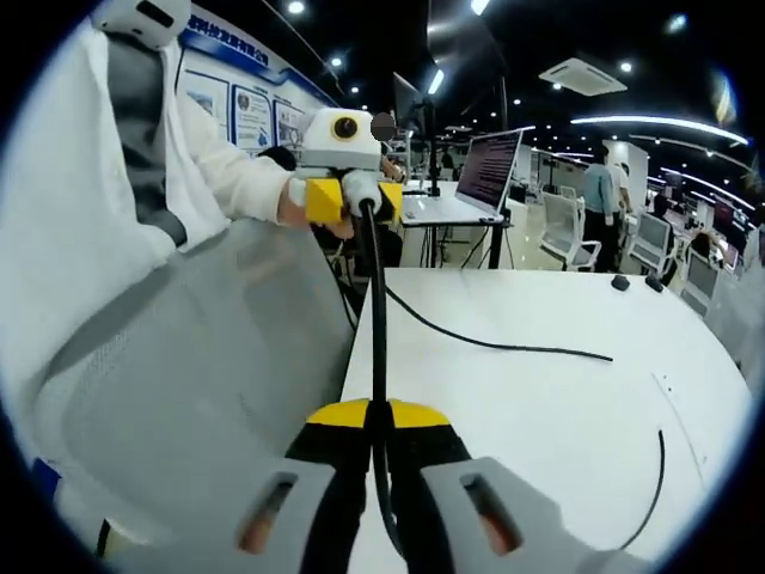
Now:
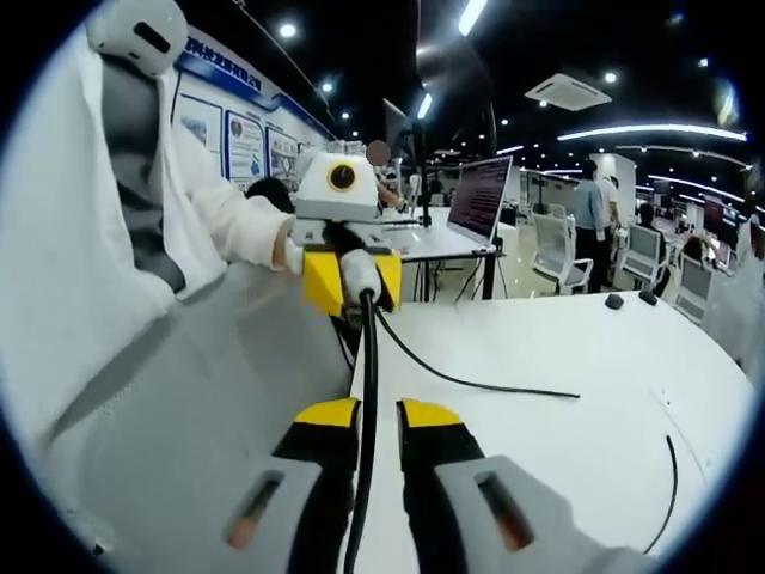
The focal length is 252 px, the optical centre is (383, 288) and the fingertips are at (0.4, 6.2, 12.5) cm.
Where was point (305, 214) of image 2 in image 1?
[309, 163]
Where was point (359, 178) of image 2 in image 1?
[361, 129]
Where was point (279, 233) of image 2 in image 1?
[284, 188]
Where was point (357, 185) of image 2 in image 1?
[360, 136]
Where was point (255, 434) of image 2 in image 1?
[254, 393]
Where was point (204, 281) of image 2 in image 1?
[207, 235]
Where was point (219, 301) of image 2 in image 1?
[221, 255]
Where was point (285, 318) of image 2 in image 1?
[289, 278]
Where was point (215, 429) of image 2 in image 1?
[213, 386]
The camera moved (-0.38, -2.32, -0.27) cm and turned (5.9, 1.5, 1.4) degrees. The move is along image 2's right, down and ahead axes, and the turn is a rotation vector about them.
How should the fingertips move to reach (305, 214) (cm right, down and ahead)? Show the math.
Same point in image 1: (309, 163)
Lens distortion: too large to triangulate
Depth ≈ 21.6 cm
Right of the camera ≈ -7.1 cm
Down from the camera ≈ -6.7 cm
Offset = (right, down, depth) − fingertips = (-7.1, -6.7, 21.6) − (0.4, 6.2, 12.5) = (-7.5, -12.9, 9.1) cm
Between the fingers? no
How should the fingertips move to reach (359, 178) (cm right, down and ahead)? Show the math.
Same point in image 1: (361, 129)
Lens distortion: too large to triangulate
Depth ≈ 22.0 cm
Right of the camera ≈ -2.2 cm
Down from the camera ≈ -10.3 cm
Offset = (right, down, depth) − fingertips = (-2.2, -10.3, 22.0) − (0.4, 6.2, 12.5) = (-2.6, -16.5, 9.5) cm
Between the fingers? no
